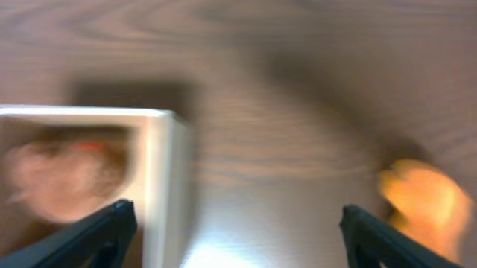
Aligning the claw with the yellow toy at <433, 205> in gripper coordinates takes 20.3 cm to the right and 10.0 cm down.
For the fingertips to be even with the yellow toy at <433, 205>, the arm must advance 12.4 cm.
